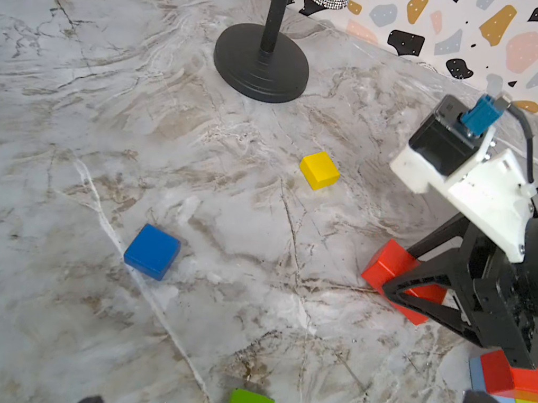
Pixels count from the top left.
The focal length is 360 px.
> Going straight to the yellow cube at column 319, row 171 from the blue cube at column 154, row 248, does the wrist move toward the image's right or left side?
right
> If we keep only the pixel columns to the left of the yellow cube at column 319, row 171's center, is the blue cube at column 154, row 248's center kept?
yes
